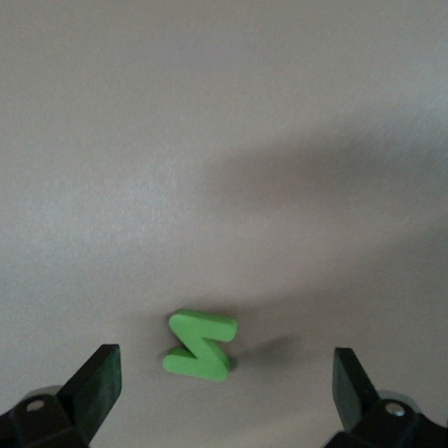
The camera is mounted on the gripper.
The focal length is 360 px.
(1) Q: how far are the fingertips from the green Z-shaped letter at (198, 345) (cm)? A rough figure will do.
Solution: 2
